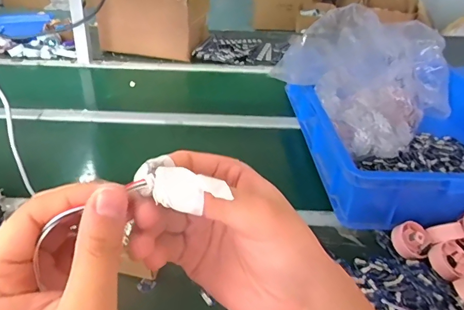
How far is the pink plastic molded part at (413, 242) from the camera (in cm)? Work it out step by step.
Endpoints: (390, 240), (430, 240)
Actual span ≈ 6.2 cm
Apparent span = 430 - 390 = 40 px
Focal length ≈ 390 px
Distance = focal length * actual span / apparent span = 390 * 6.2 / 40 = 60.5 cm
